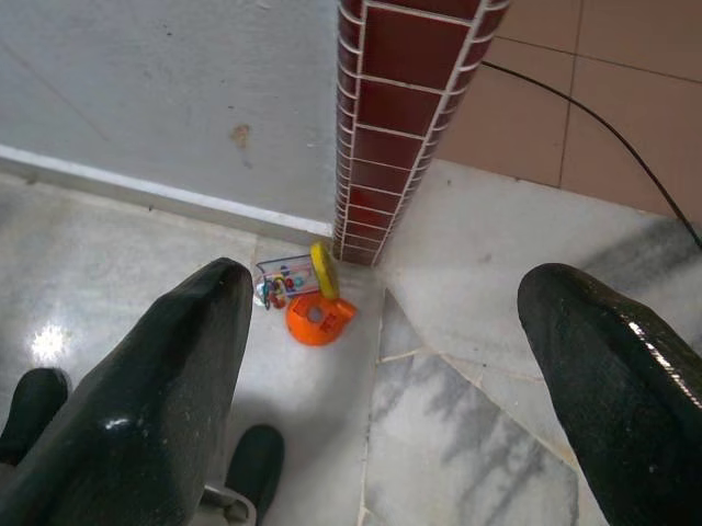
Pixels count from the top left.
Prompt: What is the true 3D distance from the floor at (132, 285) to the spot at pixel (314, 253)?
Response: Straight line: 30.0 cm.

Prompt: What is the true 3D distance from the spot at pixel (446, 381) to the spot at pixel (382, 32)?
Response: Straight line: 56.9 cm.

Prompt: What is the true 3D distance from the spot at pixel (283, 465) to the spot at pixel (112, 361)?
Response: Straight line: 64.5 cm.

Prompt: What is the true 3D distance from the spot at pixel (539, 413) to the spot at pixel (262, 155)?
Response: Straight line: 56.0 cm.

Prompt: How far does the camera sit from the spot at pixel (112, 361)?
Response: Somewhere near 6.2 cm.

